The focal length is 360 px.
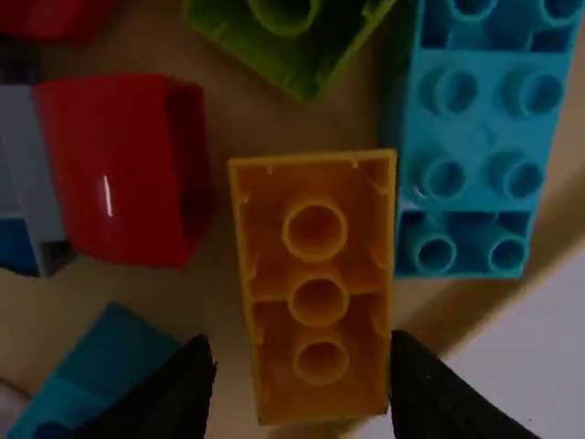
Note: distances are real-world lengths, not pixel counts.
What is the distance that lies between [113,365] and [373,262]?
70mm

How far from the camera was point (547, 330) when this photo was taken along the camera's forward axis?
0.114m

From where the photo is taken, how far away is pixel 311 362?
0.075m

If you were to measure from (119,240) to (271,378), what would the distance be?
0.139ft

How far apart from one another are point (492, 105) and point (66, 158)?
0.265 feet

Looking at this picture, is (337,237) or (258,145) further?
(258,145)

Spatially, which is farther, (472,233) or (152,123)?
(472,233)

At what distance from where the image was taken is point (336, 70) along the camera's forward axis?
0.068 meters

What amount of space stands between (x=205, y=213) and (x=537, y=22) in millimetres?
76

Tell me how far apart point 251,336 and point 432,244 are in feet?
0.144

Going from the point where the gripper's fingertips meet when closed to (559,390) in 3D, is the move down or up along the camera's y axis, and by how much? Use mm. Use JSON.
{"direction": "down", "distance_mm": 24}

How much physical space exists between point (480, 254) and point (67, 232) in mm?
89

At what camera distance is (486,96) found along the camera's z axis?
2.70 inches

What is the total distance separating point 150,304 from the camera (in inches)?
3.95

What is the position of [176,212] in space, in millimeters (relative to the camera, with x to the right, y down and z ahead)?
(-23, -2, 65)

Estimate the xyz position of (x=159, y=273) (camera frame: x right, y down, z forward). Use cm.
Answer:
(-3.9, 1.4, 9.8)

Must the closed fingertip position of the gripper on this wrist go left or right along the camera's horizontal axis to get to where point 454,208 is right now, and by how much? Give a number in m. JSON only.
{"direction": "right", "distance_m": 0.032}

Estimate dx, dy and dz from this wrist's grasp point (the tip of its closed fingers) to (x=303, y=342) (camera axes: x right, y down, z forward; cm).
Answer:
(0.0, -1.1, -2.4)

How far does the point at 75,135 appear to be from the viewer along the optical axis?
6.2 centimetres

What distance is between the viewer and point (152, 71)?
0.083m

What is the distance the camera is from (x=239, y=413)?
0.114 m

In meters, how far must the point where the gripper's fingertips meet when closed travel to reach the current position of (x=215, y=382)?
0.035

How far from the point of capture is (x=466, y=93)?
0.068m

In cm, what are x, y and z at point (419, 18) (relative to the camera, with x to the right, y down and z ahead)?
(2.1, -3.7, 6.4)

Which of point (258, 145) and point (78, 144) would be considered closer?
point (78, 144)
